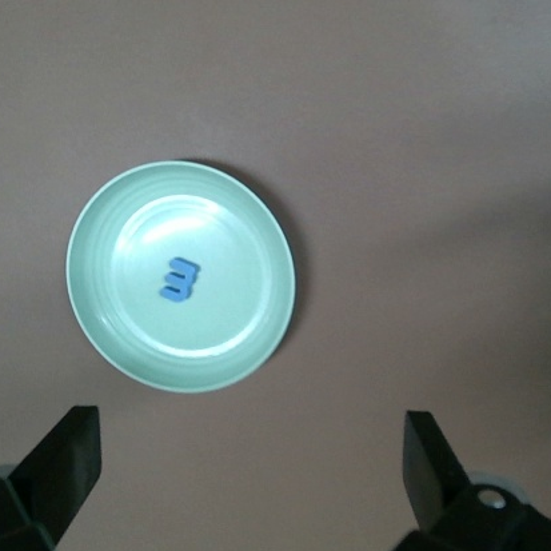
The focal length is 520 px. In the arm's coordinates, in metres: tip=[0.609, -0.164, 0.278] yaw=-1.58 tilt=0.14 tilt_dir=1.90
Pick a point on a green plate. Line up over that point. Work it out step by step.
Green plate: pixel (95, 302)
Where the gripper would land: (316, 269)
Gap right in the image ≈ -0.197 m
Gap up in the image ≈ -0.029 m
Image right, in the arm's axes = (cos(yaw), sin(yaw)) = (cos(-1.58), sin(-1.58)) = (-0.009, -1.000)
Image up, in the arm's axes = (-sin(yaw), cos(yaw)) = (1.000, -0.009)
Move = gap right · image right + gap up · image up = -0.197 · (-0.009, -1.000) + (-0.029) · (1.000, -0.009) = (-0.027, 0.197) m
New position = tip + move = (0.609, -0.164) + (-0.027, 0.197) = (0.582, 0.033) m
Distance to move = √((-0.027)² + 0.197²) = 0.199 m
Lined up before the move (within 0.02 m)? 0.199 ≥ 0.02, so no
